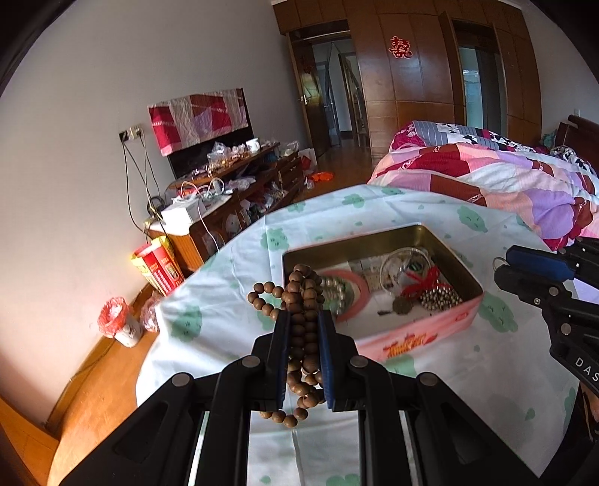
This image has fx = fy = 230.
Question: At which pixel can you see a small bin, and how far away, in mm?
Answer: (118, 325), 876 millimetres

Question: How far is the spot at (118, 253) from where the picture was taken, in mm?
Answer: 1072

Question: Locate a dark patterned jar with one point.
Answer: Not in frame

